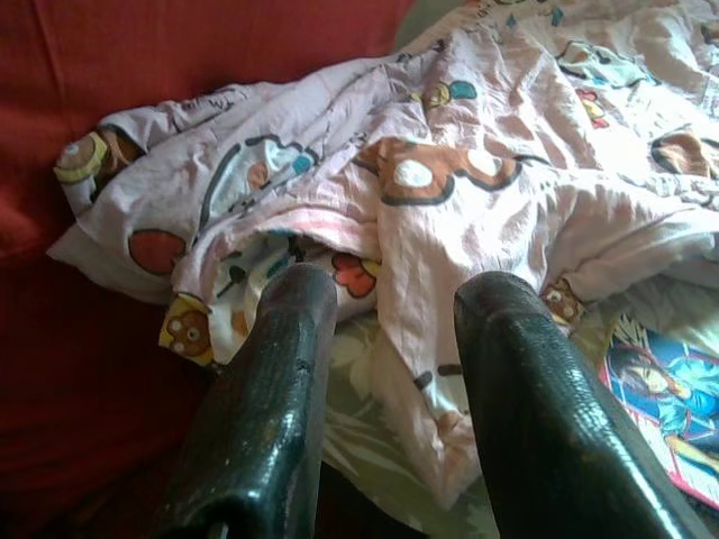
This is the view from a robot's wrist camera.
Q1. How far away does point (x=266, y=89) sit from the point where this was shot? Reply in plain English.
A1. 603 millimeters.

Q2. Say the depth of point (x=692, y=446). Reply in plain English.
A2. Point (x=692, y=446) sits about 365 millimeters away.

Q3. depth of point (x=264, y=26)
Reply in plain English.
A3. 551 millimeters.

Q4. What's the camera's distance to point (x=128, y=233)? Reply in plain English.
A4. It's 469 millimeters away.

